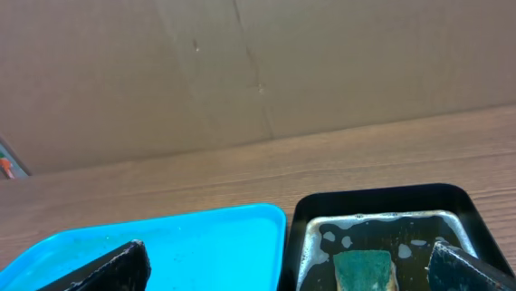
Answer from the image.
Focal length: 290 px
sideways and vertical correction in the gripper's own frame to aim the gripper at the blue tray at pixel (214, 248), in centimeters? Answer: 9.5 to the left / 20.1 down
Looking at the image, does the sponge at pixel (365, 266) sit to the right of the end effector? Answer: Yep
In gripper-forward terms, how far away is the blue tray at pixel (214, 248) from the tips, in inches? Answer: 8.5
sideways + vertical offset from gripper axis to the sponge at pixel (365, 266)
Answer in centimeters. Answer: 7.0 to the right / 13.6 down
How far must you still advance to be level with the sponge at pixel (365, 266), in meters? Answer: 0.126
